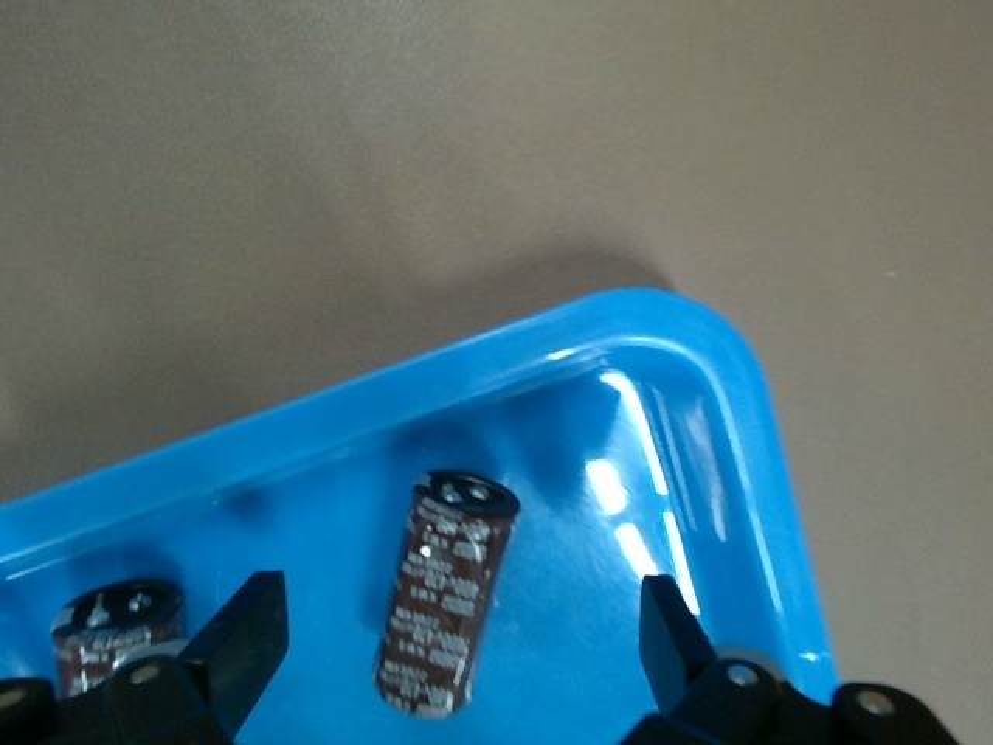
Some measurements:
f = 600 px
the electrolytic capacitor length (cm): 7
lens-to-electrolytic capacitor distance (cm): 15
